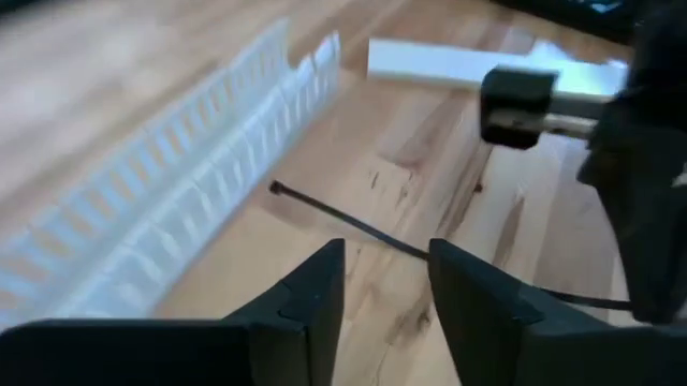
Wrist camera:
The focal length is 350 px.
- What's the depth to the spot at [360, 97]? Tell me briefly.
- Depth: 30.4 cm.
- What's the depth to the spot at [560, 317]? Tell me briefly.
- Depth: 5.9 cm.
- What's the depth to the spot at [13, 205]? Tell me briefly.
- Depth: 21.9 cm.
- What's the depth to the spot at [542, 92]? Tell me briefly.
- Depth: 19.0 cm.
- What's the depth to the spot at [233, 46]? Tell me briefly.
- Depth: 33.4 cm.
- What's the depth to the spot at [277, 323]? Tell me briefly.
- Depth: 5.7 cm.
